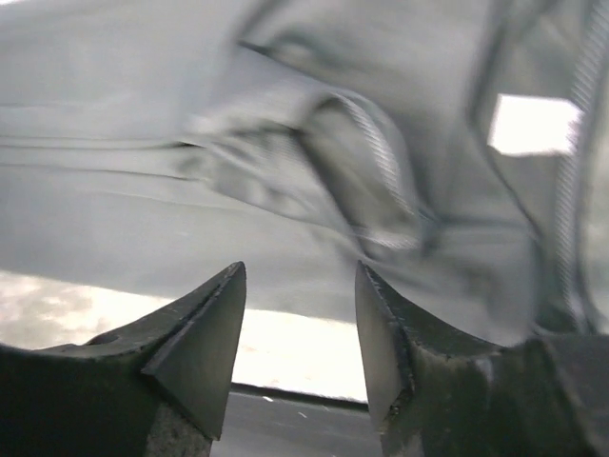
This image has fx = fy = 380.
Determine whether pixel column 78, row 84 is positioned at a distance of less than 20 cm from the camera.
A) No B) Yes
A
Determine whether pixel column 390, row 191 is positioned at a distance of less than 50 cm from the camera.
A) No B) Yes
B
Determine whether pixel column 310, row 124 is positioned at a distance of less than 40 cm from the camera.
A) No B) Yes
B
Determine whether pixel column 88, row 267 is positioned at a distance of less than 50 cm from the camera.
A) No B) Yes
B
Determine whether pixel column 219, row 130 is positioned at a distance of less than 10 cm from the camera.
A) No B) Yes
A
